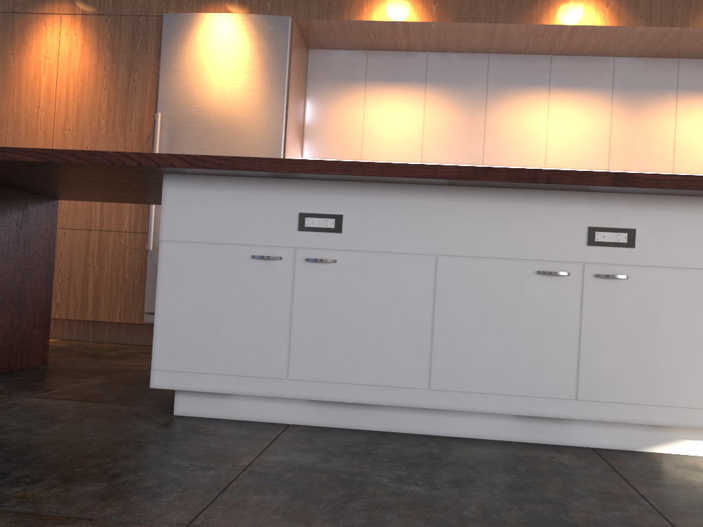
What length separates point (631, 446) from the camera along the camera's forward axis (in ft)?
7.13

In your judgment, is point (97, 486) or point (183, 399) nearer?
point (97, 486)

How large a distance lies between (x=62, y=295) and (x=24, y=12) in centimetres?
215

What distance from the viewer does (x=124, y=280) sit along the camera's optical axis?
14.7 ft

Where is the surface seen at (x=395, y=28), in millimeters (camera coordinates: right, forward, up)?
(134, 4471, 1827)

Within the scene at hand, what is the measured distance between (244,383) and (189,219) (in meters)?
0.64

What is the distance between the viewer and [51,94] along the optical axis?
14.9 feet

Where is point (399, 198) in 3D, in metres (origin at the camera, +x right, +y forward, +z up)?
(0.08, 2.20, 0.28)

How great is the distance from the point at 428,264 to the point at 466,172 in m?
0.35

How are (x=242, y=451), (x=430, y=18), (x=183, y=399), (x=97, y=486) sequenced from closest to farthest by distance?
(x=97, y=486), (x=242, y=451), (x=183, y=399), (x=430, y=18)

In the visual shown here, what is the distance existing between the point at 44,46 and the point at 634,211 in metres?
4.44

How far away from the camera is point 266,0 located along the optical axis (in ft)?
14.5

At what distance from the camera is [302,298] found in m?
2.22

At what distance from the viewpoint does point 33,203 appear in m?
3.17

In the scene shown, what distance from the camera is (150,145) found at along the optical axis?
4.48m

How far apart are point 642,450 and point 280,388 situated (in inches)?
51.9

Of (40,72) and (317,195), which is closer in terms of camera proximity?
(317,195)

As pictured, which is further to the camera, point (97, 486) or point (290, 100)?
point (290, 100)

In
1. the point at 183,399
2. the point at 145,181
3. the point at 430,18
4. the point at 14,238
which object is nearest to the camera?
the point at 183,399

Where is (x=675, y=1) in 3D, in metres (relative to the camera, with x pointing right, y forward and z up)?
(2.05, 4.19, 1.90)

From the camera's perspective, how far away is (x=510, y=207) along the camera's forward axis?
2.17 meters

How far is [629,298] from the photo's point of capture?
2128 mm

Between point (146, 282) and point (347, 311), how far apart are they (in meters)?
2.71
